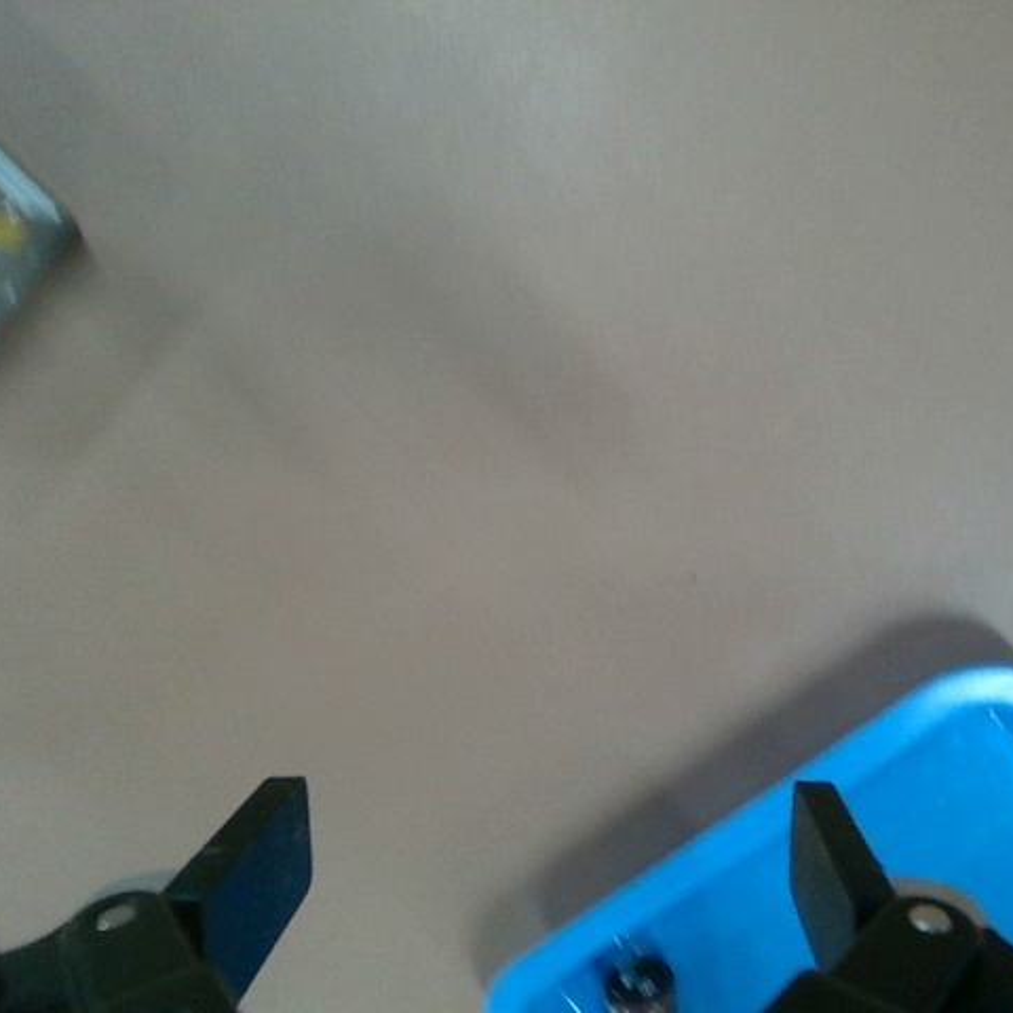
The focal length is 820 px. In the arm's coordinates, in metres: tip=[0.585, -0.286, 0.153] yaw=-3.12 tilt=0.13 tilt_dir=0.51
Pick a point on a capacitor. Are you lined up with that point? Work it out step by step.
Capacitor: at (634, 982)
Going straight down, the gripper lands at: (621, 614)
Gap right in the image ~ 0.004 m
Gap up in the image ~ -0.148 m
Image right, in the arm's axes = (cos(yaw), sin(yaw)) = (cos(-3.12), sin(-3.12)) = (-1.000, -0.022)
Image up, in the arm's axes = (-sin(yaw), cos(yaw)) = (0.022, -1.000)
Move = gap right * image right + gap up * image up = 0.004 * (-1.000, -0.022) + (-0.148) * (0.022, -1.000) = (-0.007, 0.148) m
New position = tip + move = (0.585, -0.286) + (-0.007, 0.148) = (0.578, -0.138) m
Length of the move = sqrt((-0.007)**2 + 0.148**2) = 0.148 m
Lined up (within 0.02 m)? 0.148 >= 0.02, so no
